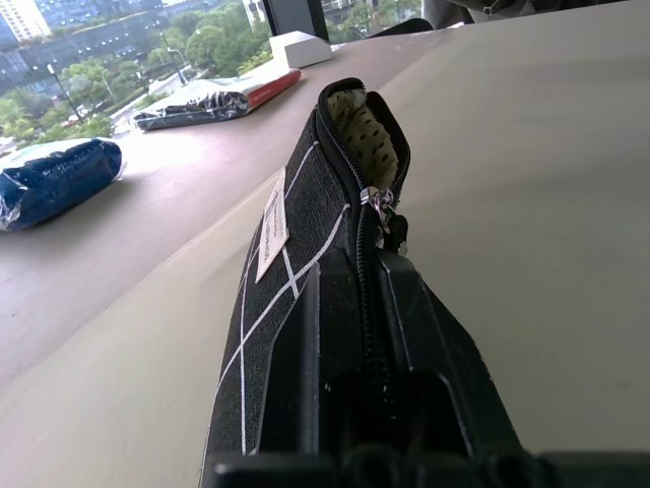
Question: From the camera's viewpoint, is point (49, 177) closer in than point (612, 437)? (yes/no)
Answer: no

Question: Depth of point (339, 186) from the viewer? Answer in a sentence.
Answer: Point (339, 186) sits 0.120 m from the camera.

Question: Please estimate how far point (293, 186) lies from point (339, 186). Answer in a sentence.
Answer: Taking depth into account, point (293, 186) and point (339, 186) are 0.038 m apart.

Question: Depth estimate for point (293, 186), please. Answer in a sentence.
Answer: Along the camera's viewing axis, point (293, 186) is 0.154 m out.

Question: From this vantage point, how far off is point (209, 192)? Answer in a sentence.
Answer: The depth of point (209, 192) is 0.368 m.

